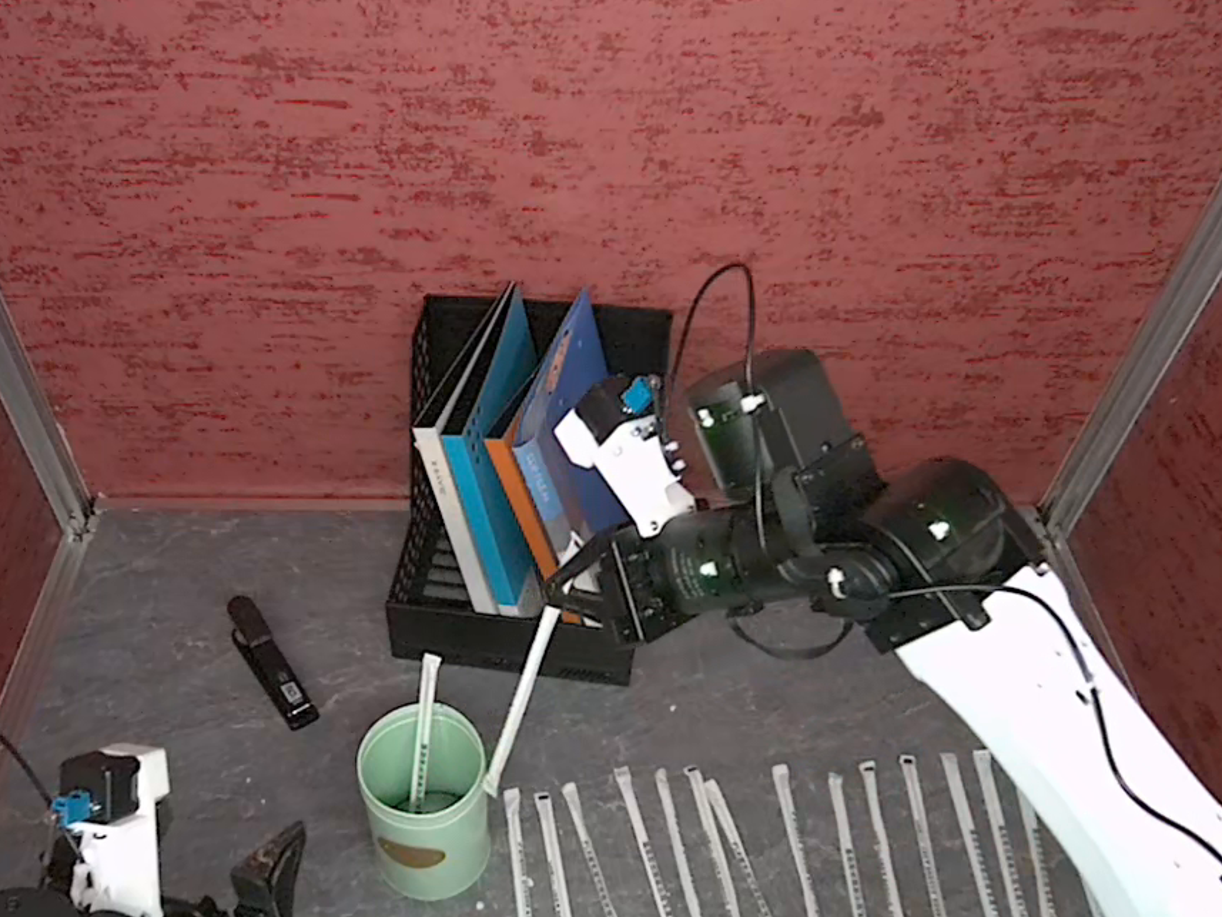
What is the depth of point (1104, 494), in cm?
119.8
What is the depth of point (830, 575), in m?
0.468
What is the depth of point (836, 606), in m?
0.477
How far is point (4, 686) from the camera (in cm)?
112.6
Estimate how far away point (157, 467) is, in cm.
123.0
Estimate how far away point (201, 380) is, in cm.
113.2
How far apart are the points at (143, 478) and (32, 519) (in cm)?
13.3
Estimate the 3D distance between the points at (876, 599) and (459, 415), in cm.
50.3
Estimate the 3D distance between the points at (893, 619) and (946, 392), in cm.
76.1
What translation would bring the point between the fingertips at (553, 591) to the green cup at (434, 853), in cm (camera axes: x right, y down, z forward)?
-9.4, 21.6, 18.9
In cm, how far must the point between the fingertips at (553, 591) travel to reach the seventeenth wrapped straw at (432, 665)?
21.5
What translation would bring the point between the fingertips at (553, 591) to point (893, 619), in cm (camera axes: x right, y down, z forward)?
14.9, 1.6, -19.9
